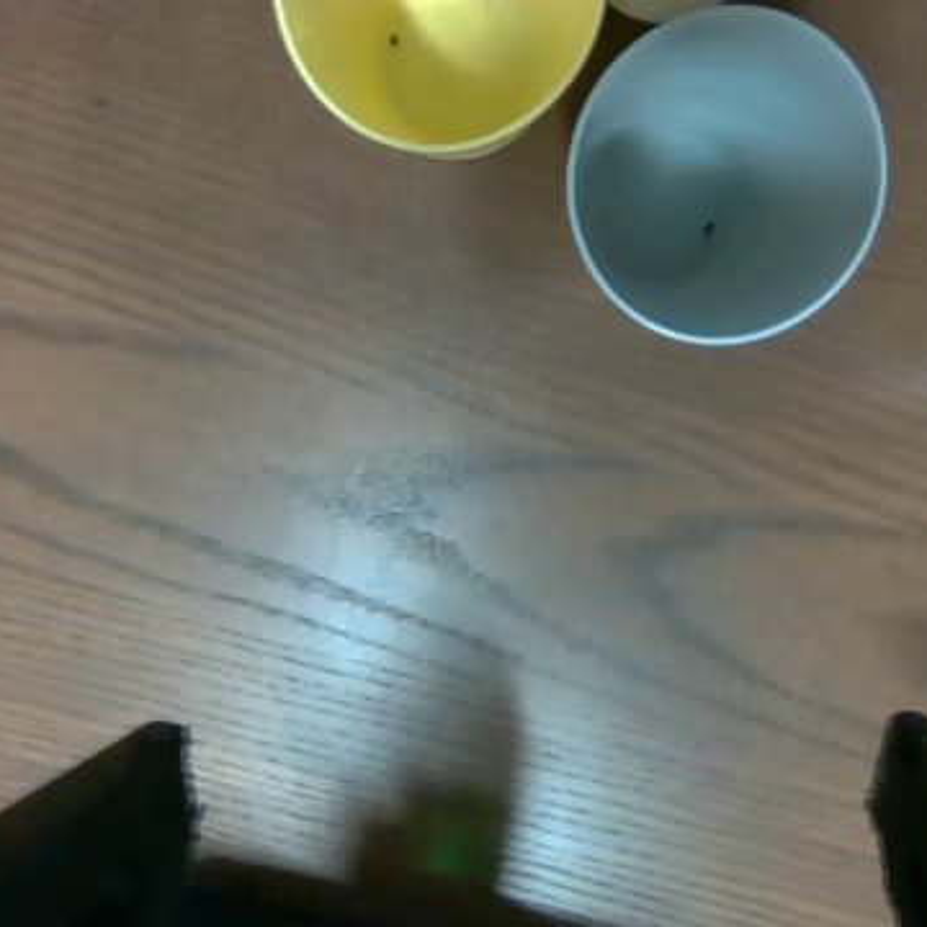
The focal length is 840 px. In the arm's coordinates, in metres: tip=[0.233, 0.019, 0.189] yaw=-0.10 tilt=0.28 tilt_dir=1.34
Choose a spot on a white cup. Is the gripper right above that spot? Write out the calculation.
White cup: at (730, 142)
Spot straight below the gripper: (492, 457)
Error right in the picture ≈ 0.076 m
Error up in the picture ≈ 0.105 m
Picture right, in the arm's axes = (cos(yaw), sin(yaw)) = (cos(-0.10), sin(-0.10)) = (0.995, -0.100)
Picture up, in the arm's axes = (-sin(yaw), cos(yaw)) = (0.100, 0.995)
Move = error right × picture right + error up × picture up = 0.076 × (0.995, -0.100) + 0.105 × (0.100, 0.995) = (0.086, 0.097) m
Goal = tip + move = (0.233, 0.019) + (0.086, 0.097) = (0.319, 0.116) m
Distance to move = √(0.086² + 0.097²) = 0.130 m
Lined up (within 0.02 m)? 0.130 ≥ 0.02, so no
